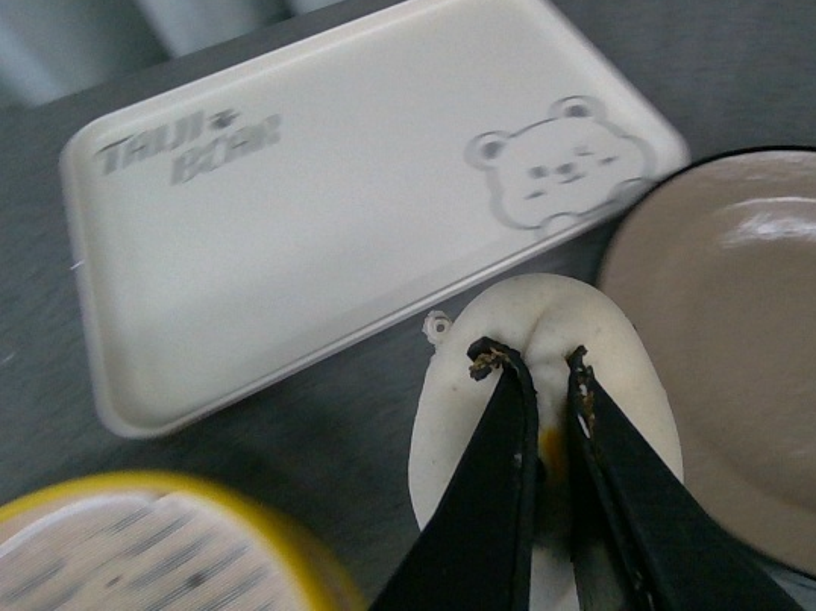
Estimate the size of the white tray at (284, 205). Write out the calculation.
Physical size ≈ 37.3 cm
Edge pixels: (82, 300), (597, 52)
Size in pixels = sqrt((597 - 82)^2 + (300 - 52)^2) = 572 px
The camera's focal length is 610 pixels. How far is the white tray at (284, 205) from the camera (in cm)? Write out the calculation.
Depth = focal length * physical size / size in pixels = 610 * 37.3 / 572 = 39.8 cm
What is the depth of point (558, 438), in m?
0.082
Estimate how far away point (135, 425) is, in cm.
30.3
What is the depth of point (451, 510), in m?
0.068
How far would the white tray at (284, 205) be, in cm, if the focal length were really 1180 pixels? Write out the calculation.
Depth = focal length * physical size / size in pixels = 1180 * 37.3 / 572 = 76.9 cm
